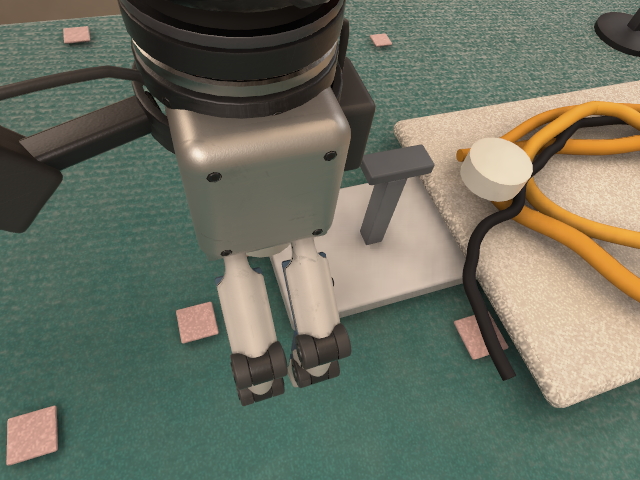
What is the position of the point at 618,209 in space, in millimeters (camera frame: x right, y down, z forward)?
(283, -29, 418)

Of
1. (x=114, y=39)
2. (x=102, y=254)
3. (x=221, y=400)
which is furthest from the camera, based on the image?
(x=114, y=39)

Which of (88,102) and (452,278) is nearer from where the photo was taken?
(452,278)

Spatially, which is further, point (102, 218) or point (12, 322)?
point (102, 218)

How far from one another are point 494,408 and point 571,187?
0.748ft

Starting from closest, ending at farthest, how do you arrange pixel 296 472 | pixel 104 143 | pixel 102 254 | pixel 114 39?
1. pixel 104 143
2. pixel 296 472
3. pixel 102 254
4. pixel 114 39

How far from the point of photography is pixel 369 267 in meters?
0.378

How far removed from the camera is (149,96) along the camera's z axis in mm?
140

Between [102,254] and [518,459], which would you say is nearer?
[518,459]

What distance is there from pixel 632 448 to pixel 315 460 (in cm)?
24.2

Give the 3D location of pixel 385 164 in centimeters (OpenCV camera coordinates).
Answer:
(4.6, -5.3, 30.8)

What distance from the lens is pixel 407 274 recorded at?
0.378 meters

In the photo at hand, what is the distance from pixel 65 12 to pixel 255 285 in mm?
1859

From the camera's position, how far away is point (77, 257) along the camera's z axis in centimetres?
37.6

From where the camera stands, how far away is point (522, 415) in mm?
341

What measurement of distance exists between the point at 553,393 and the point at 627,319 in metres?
0.098

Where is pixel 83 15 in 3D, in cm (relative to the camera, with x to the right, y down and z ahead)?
(-86.2, -81.8, 160.8)

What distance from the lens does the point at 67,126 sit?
0.438 ft

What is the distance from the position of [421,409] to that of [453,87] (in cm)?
39.5

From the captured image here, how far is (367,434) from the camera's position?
0.323 metres

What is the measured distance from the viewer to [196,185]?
0.417 feet

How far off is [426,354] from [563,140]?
0.817 ft

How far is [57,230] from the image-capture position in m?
0.388
